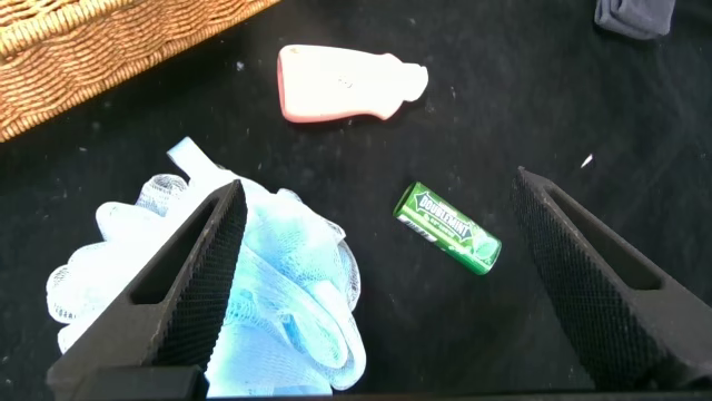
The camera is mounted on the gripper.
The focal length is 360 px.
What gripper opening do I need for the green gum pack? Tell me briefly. Looks like 1.2 inches.
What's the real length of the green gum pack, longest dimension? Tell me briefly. 3.3 inches.
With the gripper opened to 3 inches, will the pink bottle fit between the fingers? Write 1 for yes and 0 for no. 1
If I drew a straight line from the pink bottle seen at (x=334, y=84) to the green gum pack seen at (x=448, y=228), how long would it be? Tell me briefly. Straight line: 5.1 inches.
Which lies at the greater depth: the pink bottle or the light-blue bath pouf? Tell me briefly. The pink bottle, by depth.
